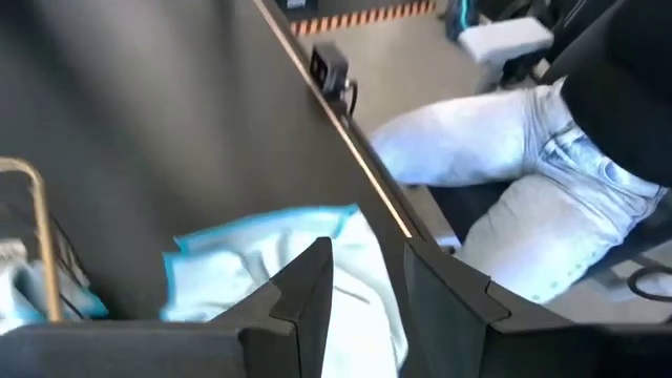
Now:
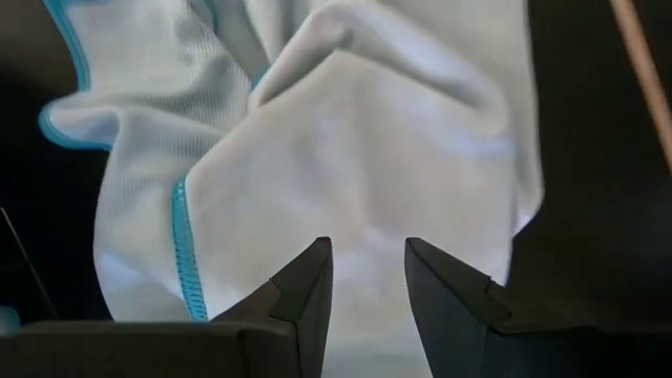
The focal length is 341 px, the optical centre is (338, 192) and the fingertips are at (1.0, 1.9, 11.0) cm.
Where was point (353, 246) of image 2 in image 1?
out of view
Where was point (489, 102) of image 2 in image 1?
[374, 301]
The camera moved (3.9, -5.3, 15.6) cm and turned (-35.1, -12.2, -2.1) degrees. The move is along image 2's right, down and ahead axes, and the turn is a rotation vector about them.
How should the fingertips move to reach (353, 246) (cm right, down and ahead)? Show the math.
In image 1: out of view, so can't triangulate
Depth ~ 14.4 cm
Right of the camera = (x - centre x) * depth / focal length = (353 - 338) * 14.4 / 341 = 0.6 cm
Down from the camera = (y - centre y) * depth / focal length = (246 - 192) * 14.4 / 341 = 2.3 cm
From the fingertips = (right, down, depth) - fingertips = (0.6, 2.3, 14.4) - (1.0, 1.9, 11.0) = (-0.4, 0.4, 3.4) cm
Is that point where the fingertips would close? no
